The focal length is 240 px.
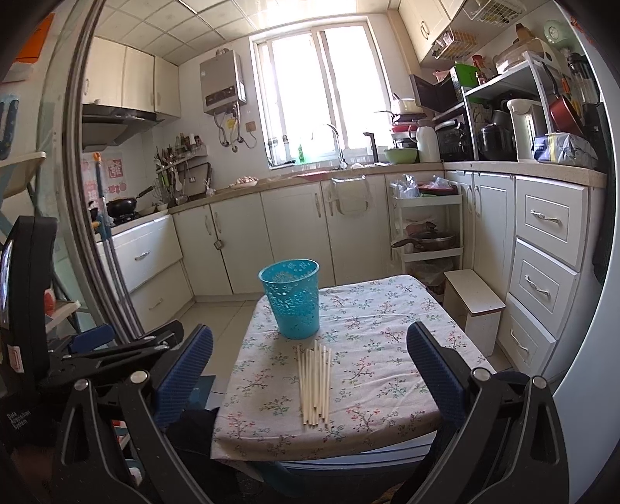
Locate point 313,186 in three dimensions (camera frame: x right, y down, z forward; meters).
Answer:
(0.023, -0.422, 1.332)

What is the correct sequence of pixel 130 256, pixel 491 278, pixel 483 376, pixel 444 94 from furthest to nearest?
pixel 444 94 > pixel 130 256 > pixel 491 278 > pixel 483 376

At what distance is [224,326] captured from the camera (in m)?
1.41

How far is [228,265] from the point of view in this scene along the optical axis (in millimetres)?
1592

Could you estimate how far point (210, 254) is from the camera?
5.167 ft

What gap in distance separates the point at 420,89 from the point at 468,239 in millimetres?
1043

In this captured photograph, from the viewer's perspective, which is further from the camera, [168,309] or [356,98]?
[356,98]

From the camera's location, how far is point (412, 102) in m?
1.27

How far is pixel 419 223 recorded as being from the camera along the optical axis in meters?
1.20

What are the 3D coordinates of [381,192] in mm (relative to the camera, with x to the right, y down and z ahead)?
(413, -388, 1282)

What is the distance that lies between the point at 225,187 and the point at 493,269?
79.38 inches

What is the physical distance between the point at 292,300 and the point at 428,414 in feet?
1.13

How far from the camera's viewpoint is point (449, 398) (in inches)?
2.56

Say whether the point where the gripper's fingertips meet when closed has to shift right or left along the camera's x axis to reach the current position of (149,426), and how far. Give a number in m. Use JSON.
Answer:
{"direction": "left", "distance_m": 0.046}

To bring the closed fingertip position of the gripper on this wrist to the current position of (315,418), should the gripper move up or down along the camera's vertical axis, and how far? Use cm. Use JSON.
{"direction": "down", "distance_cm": 21.5}

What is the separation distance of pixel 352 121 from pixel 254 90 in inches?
34.45

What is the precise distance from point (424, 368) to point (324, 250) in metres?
1.37

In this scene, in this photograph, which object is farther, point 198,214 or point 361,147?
point 361,147

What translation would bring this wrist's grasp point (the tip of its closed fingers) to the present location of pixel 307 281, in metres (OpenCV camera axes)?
(-0.005, 0.008, 0.364)

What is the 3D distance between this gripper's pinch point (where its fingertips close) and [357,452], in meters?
0.30

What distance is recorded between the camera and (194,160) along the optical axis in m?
1.84

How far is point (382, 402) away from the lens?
1.061ft

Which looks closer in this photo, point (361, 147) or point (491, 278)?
point (491, 278)

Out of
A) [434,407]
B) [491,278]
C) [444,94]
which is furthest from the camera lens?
[444,94]

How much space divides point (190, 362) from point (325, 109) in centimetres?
203.4

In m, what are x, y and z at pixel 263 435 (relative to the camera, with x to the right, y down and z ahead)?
(-0.072, 0.274, 0.293)

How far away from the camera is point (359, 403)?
0.33 m
